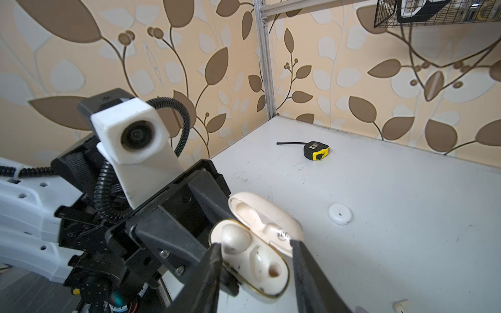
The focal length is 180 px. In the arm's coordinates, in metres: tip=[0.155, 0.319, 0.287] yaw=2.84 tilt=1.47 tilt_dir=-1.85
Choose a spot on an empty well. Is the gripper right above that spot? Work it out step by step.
Empty well: at (274, 271)
Where the gripper would land: (258, 261)
Offset right in the image: about 0.008 m
Offset up in the image: about -0.004 m
Image right, in the arm's axes = (cos(yaw), sin(yaw)) = (cos(2.84), sin(2.84)) = (-0.955, 0.297)
Image up, in the arm's axes = (-sin(yaw), cos(yaw)) = (-0.297, -0.955)
Move = offset right * image right + offset up * image up = 0.008 * (-0.955, 0.297) + (-0.004) * (-0.297, -0.955) = (-0.006, 0.006) m
Target = tip + move = (0.155, 0.319) + (-0.006, 0.006) = (0.149, 0.325) m
Distance to move = sqrt((-0.006)^2 + 0.006^2) = 0.008 m
Lined up (within 0.02 m)? 0.008 < 0.02, so yes
